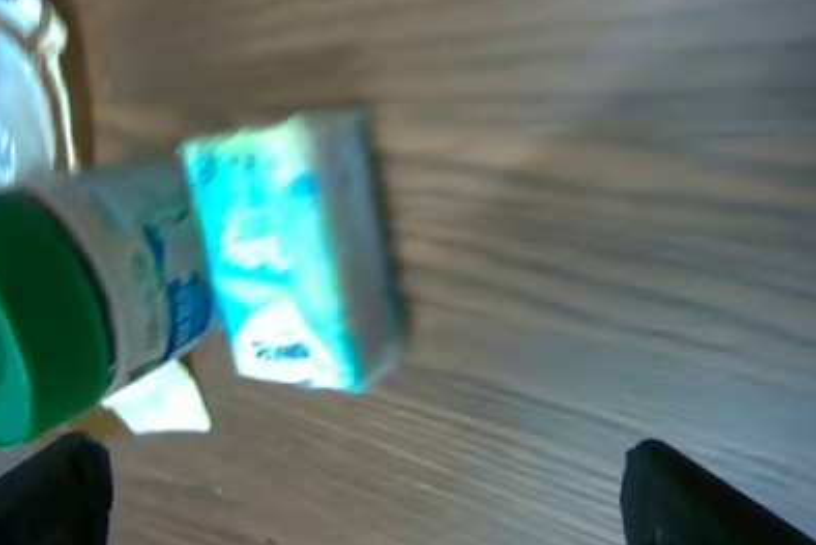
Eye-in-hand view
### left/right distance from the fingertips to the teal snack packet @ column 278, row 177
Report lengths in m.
Left 0.026 m.

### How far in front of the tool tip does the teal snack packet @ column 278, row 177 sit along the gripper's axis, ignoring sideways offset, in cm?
8.8 cm.

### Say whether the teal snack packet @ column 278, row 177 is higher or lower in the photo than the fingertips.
Higher.

